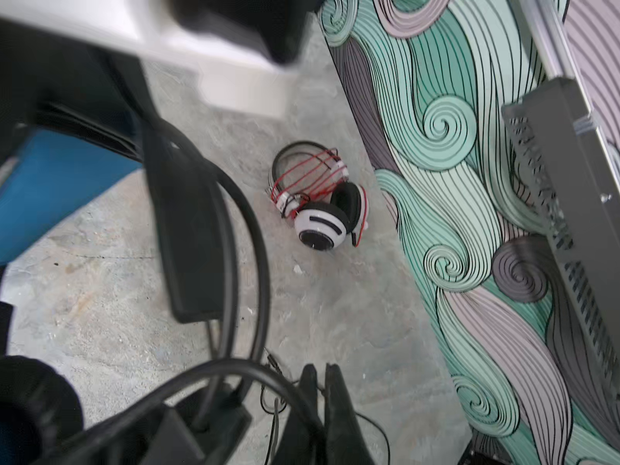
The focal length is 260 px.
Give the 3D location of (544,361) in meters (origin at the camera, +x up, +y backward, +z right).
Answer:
(-0.244, -0.513, 0.474)

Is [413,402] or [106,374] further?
[413,402]

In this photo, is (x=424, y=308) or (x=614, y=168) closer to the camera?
(x=614, y=168)

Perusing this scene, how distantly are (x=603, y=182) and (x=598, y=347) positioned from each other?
21.5 cm

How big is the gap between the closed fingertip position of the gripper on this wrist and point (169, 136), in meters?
0.118

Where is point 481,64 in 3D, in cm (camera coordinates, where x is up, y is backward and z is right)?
(29.1, -46.7, 31.7)

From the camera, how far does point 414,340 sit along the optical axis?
0.631 m

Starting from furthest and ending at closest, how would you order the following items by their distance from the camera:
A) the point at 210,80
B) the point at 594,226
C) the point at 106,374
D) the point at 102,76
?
the point at 106,374 → the point at 594,226 → the point at 102,76 → the point at 210,80

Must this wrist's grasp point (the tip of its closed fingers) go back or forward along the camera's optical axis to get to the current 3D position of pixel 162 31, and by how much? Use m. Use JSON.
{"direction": "back", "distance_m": 0.039}

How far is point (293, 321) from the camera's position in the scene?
481 millimetres

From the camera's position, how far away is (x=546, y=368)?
1.677 ft

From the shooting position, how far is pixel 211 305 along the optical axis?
0.103m

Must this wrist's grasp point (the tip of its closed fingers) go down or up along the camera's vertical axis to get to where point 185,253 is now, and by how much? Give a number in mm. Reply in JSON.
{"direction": "up", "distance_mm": 41}

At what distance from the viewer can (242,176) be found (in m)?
0.489

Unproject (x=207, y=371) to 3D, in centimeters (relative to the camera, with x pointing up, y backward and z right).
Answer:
(-4.4, -9.2, -3.5)

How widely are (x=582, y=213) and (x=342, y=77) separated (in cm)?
60.4

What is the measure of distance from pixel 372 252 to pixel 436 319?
0.254 metres

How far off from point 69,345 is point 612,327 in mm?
657

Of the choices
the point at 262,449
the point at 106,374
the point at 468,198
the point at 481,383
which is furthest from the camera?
the point at 481,383

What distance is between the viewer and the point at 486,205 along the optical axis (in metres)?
0.525

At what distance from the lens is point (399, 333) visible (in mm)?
609

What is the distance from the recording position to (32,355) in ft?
1.023

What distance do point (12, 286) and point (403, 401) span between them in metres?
0.671

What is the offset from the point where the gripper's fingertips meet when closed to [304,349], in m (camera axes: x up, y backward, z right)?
(-0.151, -0.387, -0.011)

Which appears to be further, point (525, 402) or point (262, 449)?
point (525, 402)

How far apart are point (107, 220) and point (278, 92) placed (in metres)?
0.408

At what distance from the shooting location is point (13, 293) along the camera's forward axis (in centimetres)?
31.5
